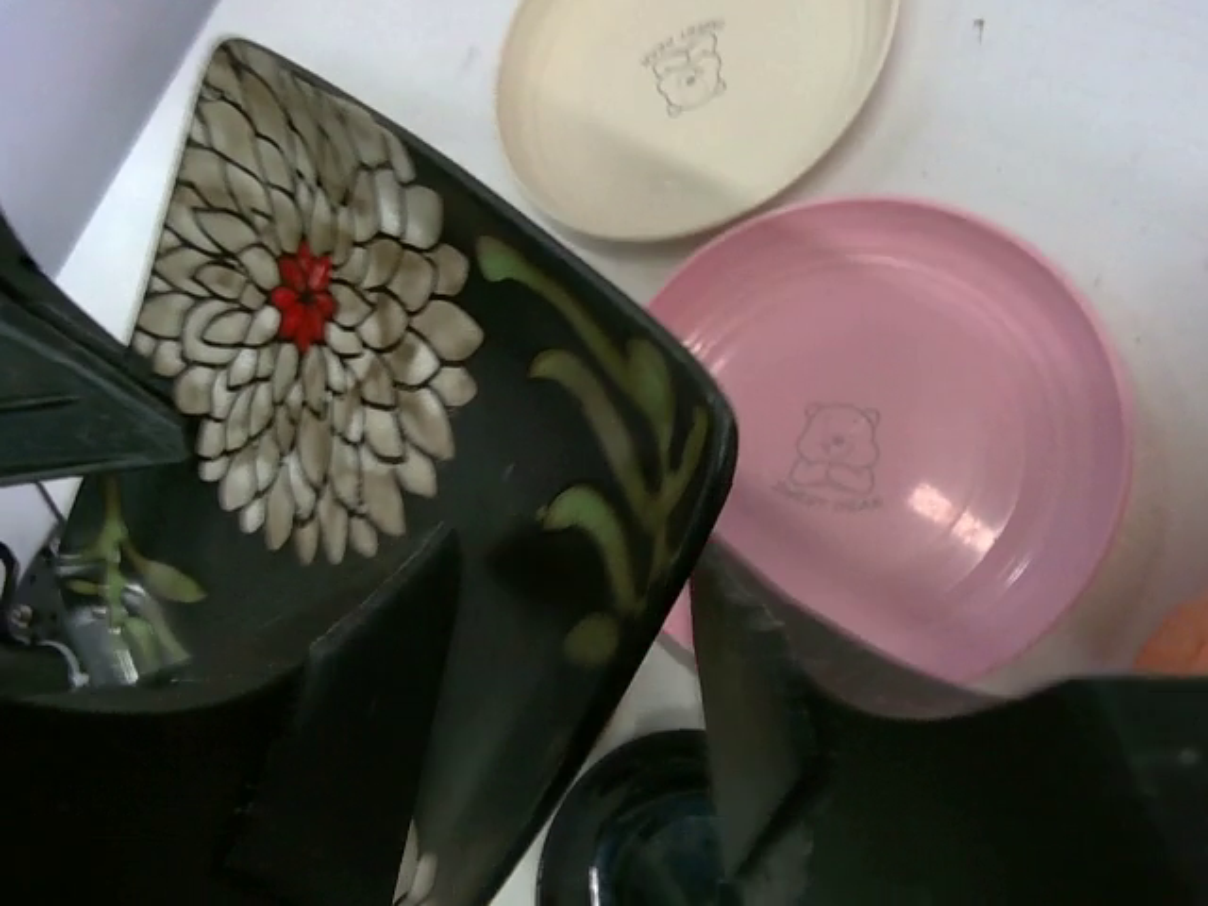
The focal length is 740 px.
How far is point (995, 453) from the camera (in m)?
0.279
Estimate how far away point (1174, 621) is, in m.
0.235
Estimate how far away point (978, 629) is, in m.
0.274
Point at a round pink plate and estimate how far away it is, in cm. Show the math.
Position in the image: (925, 387)
Edge pixels: (709, 245), (1088, 580)
Apparent size = √((1088 − 709)² + (580 − 245)²) = 506 px
Real size ≈ 19.4 cm
Distance = focal length × real size / apparent size = 740 × 19.4 / 506 = 28.4 cm
